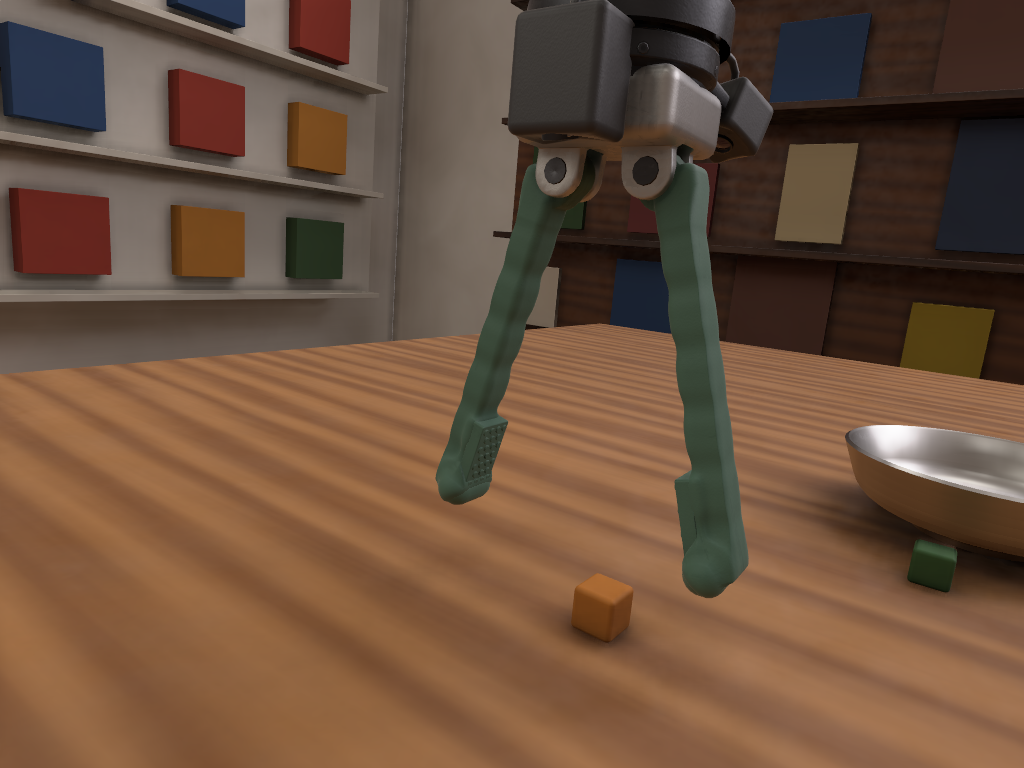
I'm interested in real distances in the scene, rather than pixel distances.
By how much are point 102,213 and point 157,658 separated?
204.5 centimetres

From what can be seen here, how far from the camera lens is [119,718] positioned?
0.633 ft

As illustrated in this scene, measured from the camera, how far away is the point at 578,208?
2300 millimetres

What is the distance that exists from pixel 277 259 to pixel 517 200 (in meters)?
0.921

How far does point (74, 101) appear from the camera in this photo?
5.813ft

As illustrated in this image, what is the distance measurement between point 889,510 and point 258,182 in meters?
2.371

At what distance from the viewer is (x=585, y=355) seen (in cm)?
98.8

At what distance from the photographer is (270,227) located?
94.13 inches

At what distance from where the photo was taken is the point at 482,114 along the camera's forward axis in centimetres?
286.4

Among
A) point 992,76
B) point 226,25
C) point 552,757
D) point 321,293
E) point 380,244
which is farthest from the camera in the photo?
point 380,244

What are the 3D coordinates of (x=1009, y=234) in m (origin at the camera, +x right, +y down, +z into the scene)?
(1.229, -0.369, 1.622)

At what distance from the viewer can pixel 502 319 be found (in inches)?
10.28

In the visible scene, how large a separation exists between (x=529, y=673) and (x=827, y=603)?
152 millimetres

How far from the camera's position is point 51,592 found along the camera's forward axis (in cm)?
25.4

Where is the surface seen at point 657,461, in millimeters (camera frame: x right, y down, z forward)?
(108, 58, 488)

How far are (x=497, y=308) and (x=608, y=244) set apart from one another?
1.886 meters

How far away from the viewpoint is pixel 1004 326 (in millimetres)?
1664

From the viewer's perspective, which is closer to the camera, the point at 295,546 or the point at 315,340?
the point at 295,546

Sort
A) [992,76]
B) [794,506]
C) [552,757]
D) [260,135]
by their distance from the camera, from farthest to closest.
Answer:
[260,135], [992,76], [794,506], [552,757]

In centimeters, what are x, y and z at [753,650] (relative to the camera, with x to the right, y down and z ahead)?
(9.4, 10.4, 25.5)

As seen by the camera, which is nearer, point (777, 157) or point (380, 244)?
point (777, 157)

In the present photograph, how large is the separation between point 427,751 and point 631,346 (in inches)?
39.01

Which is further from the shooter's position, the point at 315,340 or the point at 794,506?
the point at 315,340
